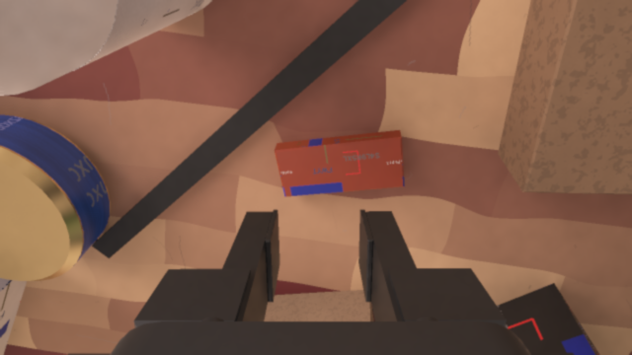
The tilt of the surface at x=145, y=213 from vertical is 90°.
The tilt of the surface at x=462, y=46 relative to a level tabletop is 0°.
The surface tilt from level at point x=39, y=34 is 68°.
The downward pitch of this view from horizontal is 59°.
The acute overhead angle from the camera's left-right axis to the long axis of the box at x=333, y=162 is 9°.
